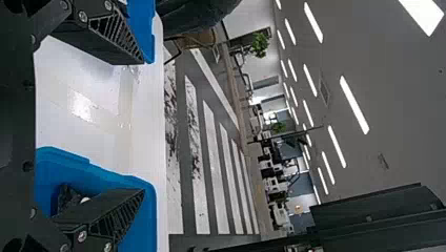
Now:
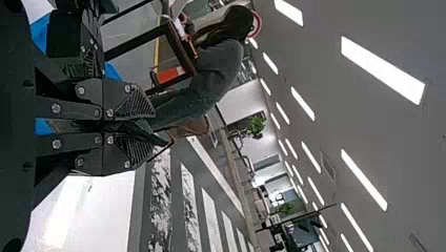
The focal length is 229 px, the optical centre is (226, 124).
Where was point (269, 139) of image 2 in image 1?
[272, 58]
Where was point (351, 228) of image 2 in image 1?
[332, 147]
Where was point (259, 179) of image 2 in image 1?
[256, 98]
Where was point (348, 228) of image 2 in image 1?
[329, 147]
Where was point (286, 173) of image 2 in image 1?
[283, 95]
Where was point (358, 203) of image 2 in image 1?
[344, 126]
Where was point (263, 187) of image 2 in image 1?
[259, 106]
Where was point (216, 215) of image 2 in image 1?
[214, 126]
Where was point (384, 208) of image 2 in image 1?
[365, 131]
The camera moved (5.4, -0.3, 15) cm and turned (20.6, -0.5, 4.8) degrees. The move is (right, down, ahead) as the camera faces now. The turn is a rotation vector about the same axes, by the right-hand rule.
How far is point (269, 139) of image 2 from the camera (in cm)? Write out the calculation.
Same point in image 1: (272, 58)
Lens distortion: small
Corrected for the turn = (272, 58) rotated by (-20.6, 0.5, -4.8) degrees = (270, 138)
Shift in x = 270 − 269 = 1 px, too small to triangulate
Estimated depth ≈ 816.5 cm
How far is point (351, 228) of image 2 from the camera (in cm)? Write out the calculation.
Same point in image 1: (332, 147)
Lens distortion: small
Corrected for the turn = (332, 147) rotated by (-20.6, 0.5, -4.8) degrees = (351, 227)
Shift in y = 227 − 228 = -1 px, too small to triangulate
Estimated depth ≈ 602.1 cm
